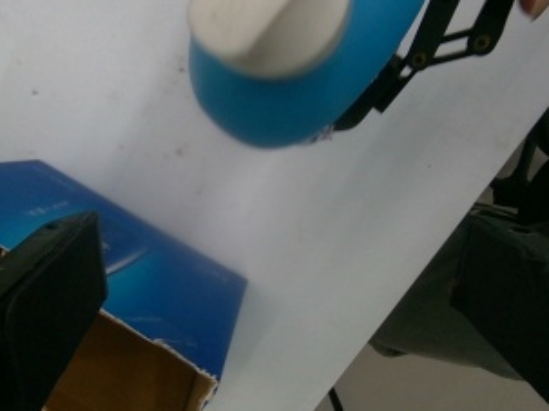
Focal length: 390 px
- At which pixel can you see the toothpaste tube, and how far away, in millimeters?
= Not in this picture.
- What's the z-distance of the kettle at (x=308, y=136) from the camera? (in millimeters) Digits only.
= Not in frame.
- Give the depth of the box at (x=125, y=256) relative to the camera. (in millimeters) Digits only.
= 301
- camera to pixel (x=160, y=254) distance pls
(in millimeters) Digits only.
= 337
